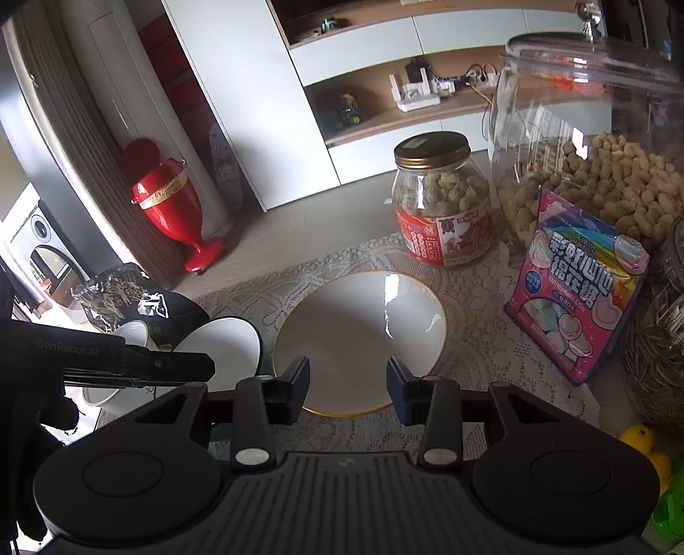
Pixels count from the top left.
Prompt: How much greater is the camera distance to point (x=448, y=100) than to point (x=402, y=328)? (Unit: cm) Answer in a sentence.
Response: My estimate is 116.2 cm.

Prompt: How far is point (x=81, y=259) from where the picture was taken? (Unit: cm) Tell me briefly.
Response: 133.5 cm from the camera.

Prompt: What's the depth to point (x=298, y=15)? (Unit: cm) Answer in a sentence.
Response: It's about 107.5 cm away.

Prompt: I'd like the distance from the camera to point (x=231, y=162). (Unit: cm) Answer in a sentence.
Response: It's 171.0 cm away.

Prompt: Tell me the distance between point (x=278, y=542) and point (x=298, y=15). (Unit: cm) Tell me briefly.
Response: 169.2 cm or so.

